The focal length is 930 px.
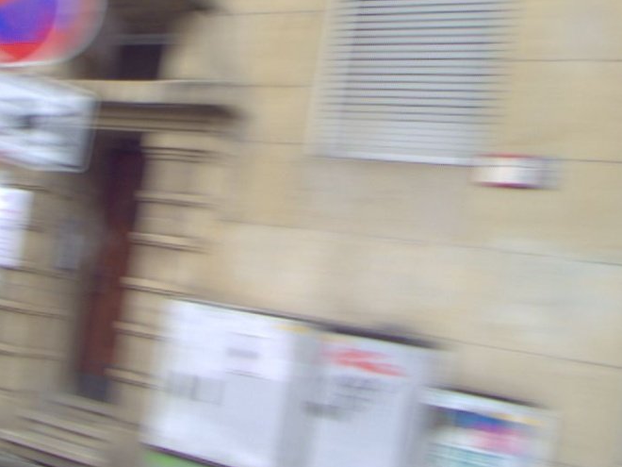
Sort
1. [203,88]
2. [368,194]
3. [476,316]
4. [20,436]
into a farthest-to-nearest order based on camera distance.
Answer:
[20,436] > [203,88] > [368,194] > [476,316]

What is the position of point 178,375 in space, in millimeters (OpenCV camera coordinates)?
(-972, 1001, 6668)

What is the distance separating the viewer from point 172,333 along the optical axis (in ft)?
22.2

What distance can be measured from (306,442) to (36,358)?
3086 mm

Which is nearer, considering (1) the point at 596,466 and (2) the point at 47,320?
(1) the point at 596,466

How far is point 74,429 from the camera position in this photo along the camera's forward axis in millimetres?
7677

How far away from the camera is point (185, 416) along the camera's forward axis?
21.6ft

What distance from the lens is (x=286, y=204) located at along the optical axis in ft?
22.8

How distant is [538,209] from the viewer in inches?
238

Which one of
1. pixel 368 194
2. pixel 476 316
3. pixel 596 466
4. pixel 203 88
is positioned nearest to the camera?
pixel 596 466

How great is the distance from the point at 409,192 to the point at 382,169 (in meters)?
0.29

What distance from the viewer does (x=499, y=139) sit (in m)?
6.24

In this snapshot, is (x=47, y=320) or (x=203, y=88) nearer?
(x=203, y=88)

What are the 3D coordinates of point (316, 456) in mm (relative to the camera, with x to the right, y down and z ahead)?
(31, 1417, 6071)

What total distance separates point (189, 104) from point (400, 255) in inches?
79.6

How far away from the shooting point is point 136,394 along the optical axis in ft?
23.4

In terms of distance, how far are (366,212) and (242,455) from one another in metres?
1.85

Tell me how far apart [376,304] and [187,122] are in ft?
6.86

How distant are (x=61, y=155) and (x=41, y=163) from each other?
0.31 feet

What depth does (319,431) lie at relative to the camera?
19.9 feet

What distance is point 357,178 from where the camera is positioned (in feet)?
22.0

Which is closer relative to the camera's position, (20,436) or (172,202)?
(172,202)

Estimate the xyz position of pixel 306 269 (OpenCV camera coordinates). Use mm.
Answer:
(-41, 259, 6811)
